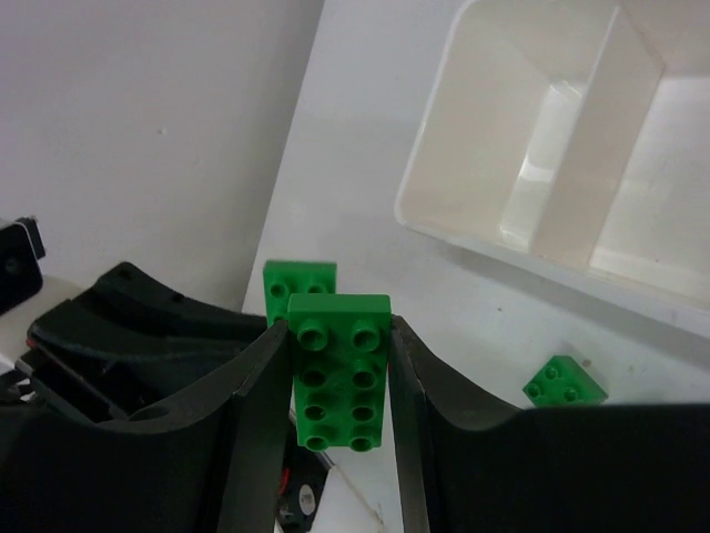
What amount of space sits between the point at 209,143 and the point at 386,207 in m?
0.375

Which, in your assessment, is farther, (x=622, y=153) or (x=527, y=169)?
(x=527, y=169)

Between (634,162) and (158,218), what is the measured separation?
2.065ft

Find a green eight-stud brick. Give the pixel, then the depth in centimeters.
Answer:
(340, 370), 14.0 centimeters

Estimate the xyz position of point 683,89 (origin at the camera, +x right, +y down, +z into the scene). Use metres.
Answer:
(0.178, -0.098, 0.236)

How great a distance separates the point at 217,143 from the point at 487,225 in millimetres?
510

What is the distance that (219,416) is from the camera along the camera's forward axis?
0.071m

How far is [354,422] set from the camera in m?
0.147

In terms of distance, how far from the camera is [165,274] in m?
0.705

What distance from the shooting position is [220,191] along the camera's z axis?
71.0cm

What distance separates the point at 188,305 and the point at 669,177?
10.59 inches

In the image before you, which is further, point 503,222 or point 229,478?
point 503,222

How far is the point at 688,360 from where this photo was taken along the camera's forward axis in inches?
8.63

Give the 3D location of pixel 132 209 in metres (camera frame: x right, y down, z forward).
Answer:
(-0.335, -0.090, 0.650)

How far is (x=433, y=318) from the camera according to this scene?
0.367m

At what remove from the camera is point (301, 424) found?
0.151 metres

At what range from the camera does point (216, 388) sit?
0.087 metres

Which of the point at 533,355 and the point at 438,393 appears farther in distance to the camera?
the point at 533,355
